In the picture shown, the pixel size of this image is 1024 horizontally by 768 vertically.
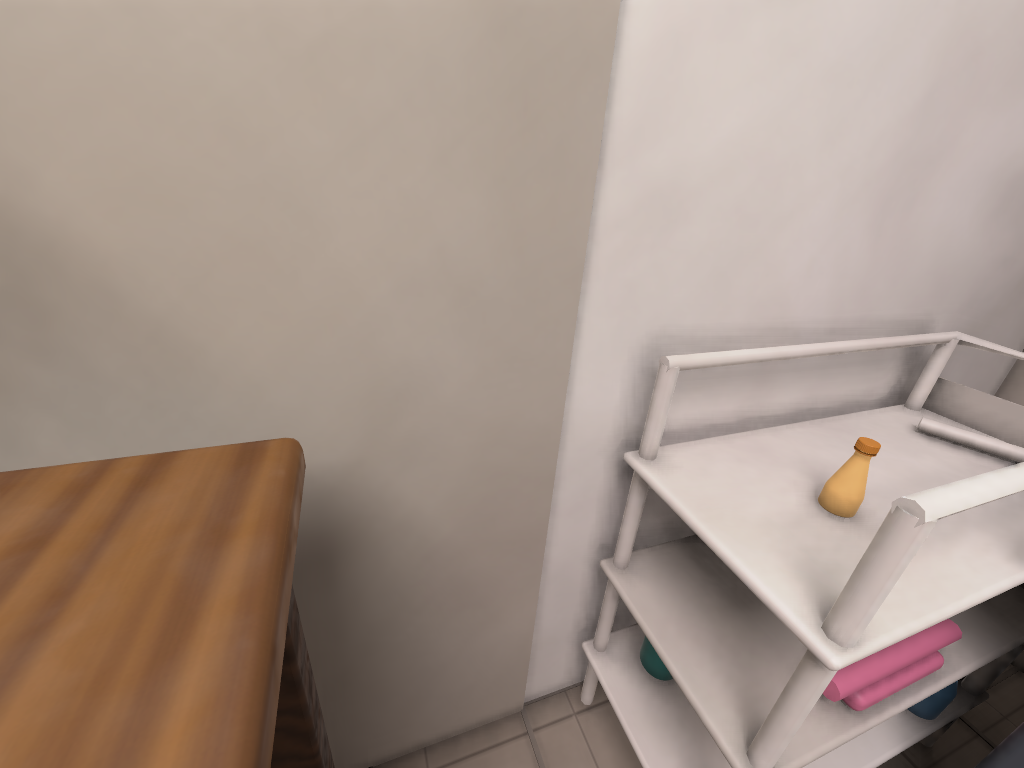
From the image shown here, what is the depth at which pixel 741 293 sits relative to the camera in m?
0.591

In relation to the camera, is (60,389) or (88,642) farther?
(60,389)

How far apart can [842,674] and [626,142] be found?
2.220 feet

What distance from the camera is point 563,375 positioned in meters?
0.535

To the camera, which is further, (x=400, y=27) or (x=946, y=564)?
(x=946, y=564)

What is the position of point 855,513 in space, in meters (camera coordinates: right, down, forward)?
(0.421, 0.159, 0.516)

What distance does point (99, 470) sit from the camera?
0.961 feet

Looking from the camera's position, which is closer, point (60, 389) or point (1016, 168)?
point (60, 389)

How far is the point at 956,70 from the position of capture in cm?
55.2

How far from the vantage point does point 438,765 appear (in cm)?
77.8

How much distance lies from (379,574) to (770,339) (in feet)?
2.209

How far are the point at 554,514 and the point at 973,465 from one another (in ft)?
2.120

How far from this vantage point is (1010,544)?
495 millimetres

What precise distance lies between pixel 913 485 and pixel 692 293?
0.415m

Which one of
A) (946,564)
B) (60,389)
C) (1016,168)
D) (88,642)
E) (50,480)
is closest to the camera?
(88,642)

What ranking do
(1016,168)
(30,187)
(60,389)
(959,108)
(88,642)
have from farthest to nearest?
(1016,168), (959,108), (60,389), (30,187), (88,642)

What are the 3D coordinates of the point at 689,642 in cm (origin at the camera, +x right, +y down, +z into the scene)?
(24.9, 36.3, 59.0)

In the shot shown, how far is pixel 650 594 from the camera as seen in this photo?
0.656 meters

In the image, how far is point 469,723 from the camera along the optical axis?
81.9 centimetres

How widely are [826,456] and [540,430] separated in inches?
17.74

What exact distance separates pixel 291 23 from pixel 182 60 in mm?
81

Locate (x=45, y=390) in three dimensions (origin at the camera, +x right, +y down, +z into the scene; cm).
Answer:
(-39.4, 0.5, 35.6)

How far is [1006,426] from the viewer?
0.717 metres
